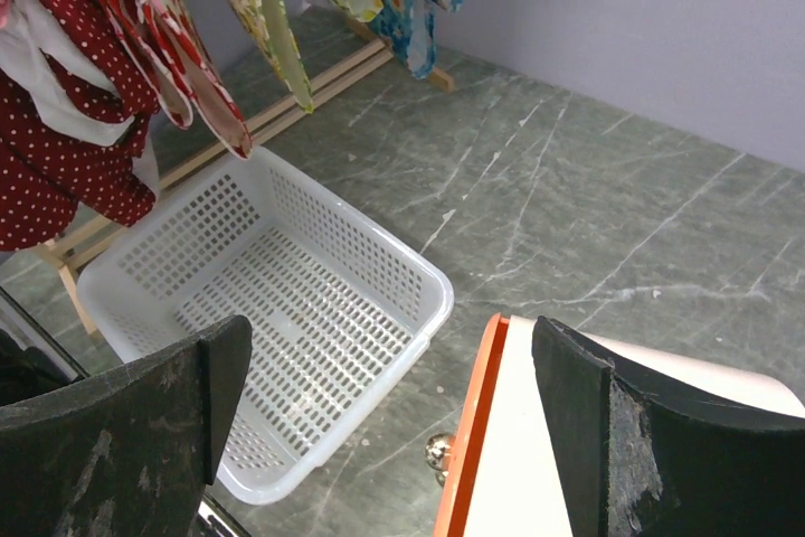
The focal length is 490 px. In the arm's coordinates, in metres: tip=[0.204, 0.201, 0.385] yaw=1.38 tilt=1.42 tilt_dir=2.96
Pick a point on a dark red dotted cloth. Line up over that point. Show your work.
Dark red dotted cloth: at (26, 170)
Going straight down, the gripper lands at: (431, 441)
Offset right in the picture ≈ -0.354 m
Offset up in the picture ≈ 0.234 m
Picture right, in the arm's axes = (cos(yaw), sin(yaw)) = (cos(1.38), sin(1.38)) = (0.190, 0.982)
Picture up, in the arm's axes = (-sin(yaw), cos(yaw)) = (-0.982, 0.190)
Move = offset right · picture right + offset up · picture up = -0.354 · (0.190, 0.982) + 0.234 · (-0.982, 0.190) = (-0.297, -0.303) m
New position = tip + move = (0.204, 0.201) + (-0.297, -0.303) = (-0.093, -0.102) m
Length of the move = √((-0.297)² + (-0.303)²) = 0.424 m
Already lined up (within 0.02 m)? 0.424 ≥ 0.02, so no
